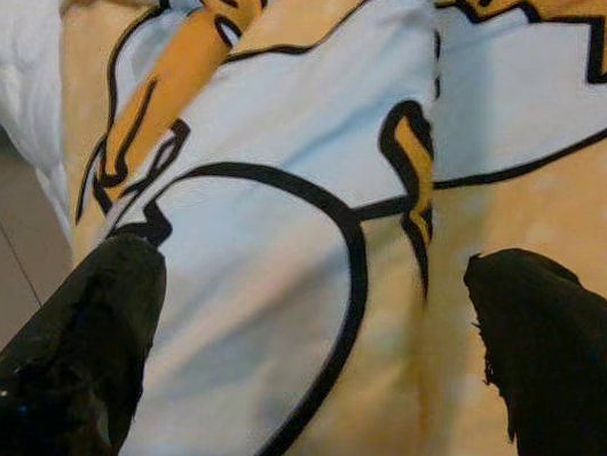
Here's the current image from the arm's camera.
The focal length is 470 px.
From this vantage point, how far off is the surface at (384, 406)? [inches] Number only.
5.2

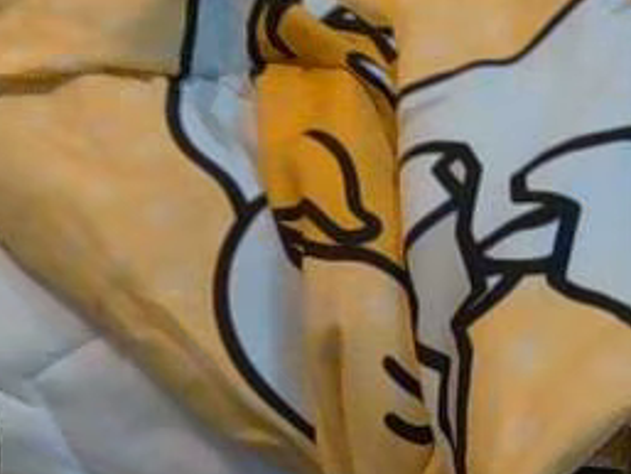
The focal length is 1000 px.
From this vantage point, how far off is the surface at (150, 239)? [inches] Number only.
15.1

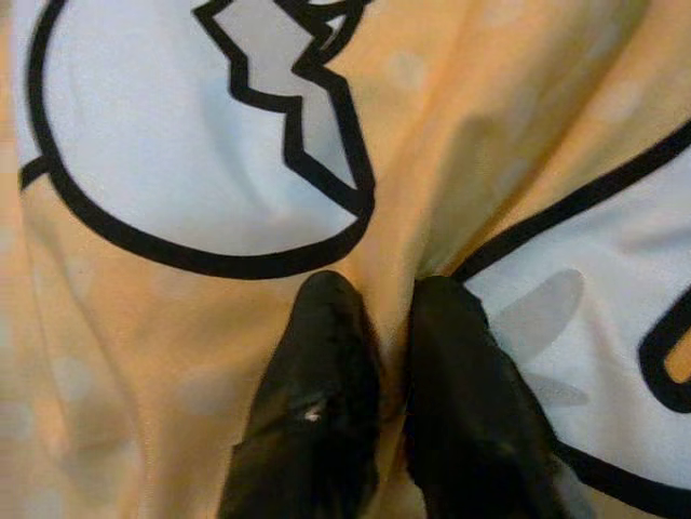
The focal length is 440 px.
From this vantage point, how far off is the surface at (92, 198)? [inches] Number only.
4.1

